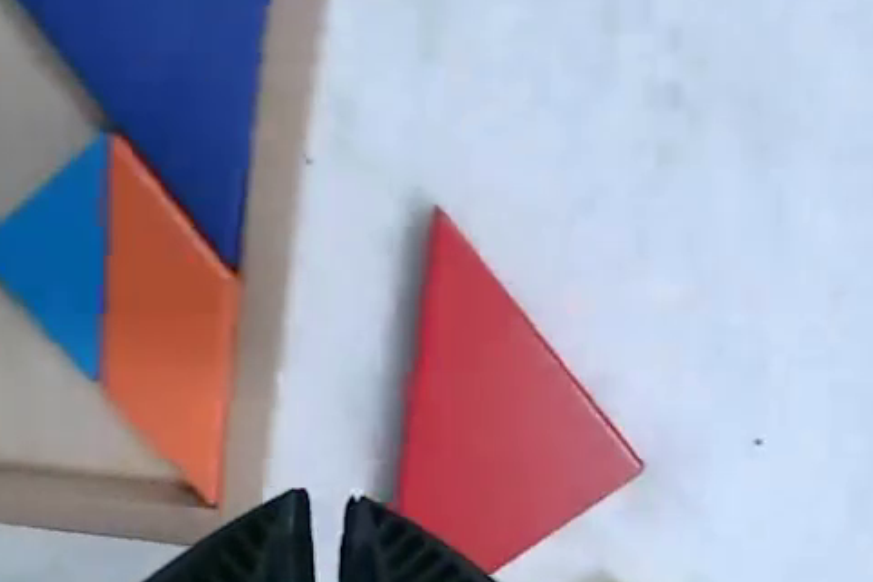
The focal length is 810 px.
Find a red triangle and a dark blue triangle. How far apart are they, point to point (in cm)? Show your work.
Red triangle: pixel (509, 446), depth ≈ 16.3 cm
Dark blue triangle: pixel (163, 48), depth ≈ 14.0 cm
Gap in the image plane ≈ 9.4 cm
Depth gap = 16.3 − 14.0 = 2.3 cm
Straight-line distance = √(gap in the image plane² + depth gap²) = √(9.4² + 2.3²) = 9.7 cm
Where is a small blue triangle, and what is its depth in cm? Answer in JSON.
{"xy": [42, 251], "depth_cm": 15.2}
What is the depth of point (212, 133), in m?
0.14
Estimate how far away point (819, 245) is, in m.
0.16
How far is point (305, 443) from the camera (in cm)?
17.4
